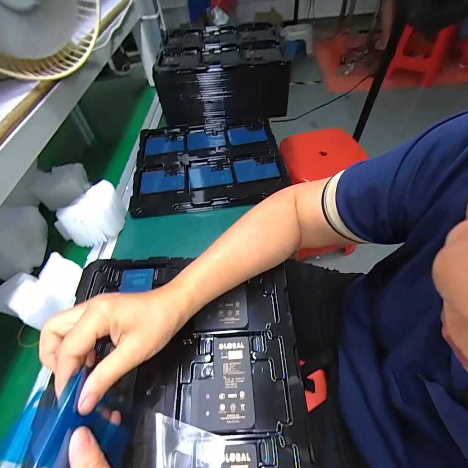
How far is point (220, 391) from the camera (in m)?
0.290
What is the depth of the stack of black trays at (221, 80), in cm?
70.5
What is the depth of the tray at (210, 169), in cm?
59.5
